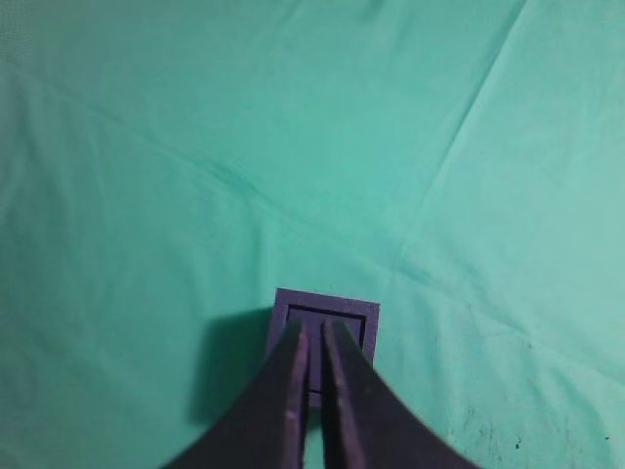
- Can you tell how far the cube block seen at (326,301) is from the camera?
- 365 millimetres
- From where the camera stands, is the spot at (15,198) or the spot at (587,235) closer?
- The spot at (587,235)
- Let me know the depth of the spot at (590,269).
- 431 millimetres
